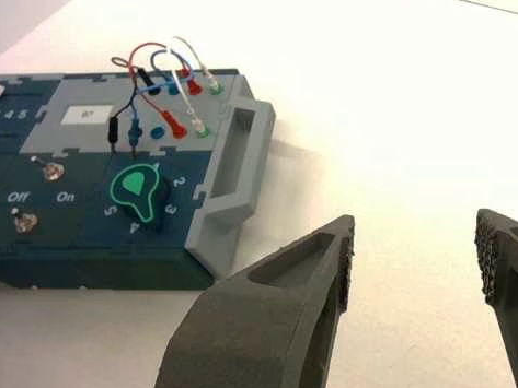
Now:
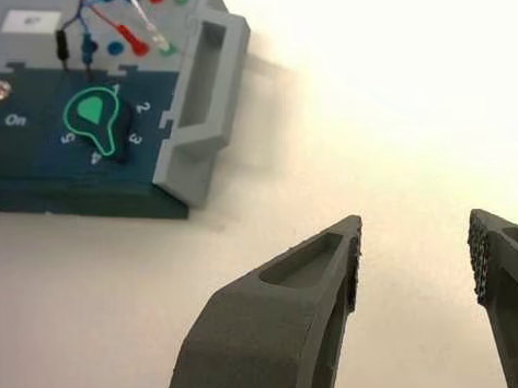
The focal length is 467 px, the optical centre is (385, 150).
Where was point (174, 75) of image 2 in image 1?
[208, 154]
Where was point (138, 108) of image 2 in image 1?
[175, 182]
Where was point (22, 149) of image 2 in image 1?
[69, 221]
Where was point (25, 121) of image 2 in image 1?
[74, 198]
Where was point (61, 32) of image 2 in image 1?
[114, 118]
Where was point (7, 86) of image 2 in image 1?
[61, 168]
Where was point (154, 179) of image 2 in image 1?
[186, 245]
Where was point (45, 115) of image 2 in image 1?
[92, 191]
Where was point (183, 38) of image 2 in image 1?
[217, 122]
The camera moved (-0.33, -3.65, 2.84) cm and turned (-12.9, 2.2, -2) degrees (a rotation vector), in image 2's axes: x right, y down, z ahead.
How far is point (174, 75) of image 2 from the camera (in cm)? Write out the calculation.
In image 1: (208, 154)
Lens distortion: small
Without the rotation = (208, 154) rotated by (12.9, -2.2, 2) degrees = (184, 40)
Shift in y = 40 − 75 = -35 px
Pixels from centre = 40 − 150 = -110 px
Depth = (focal length × move down − pixels from centre × move ahead) / shift = (467 × (-3.65) − (-110) × 2.84) / (-35) = (-1704.55 − (-312.4)) / (-35) = -1392.15 / (-35) = 39.8 cm
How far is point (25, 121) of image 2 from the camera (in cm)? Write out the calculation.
In image 1: (74, 198)
Lens distortion: small
Without the rotation = (74, 198) rotated by (12.9, -2.2, 2) degrees = (46, 81)
Shift in y = 81 − 121 = -40 px
Pixels from centre = 81 − 150 = -69 px
Depth = (focal length × move down − pixels from centre × move ahead) / shift = (467 × (-3.65) − (-69) × 2.84) / (-40) = (-1704.55 − (-195.96)) / (-40) = -1508.59 / (-40) = 37.7 cm
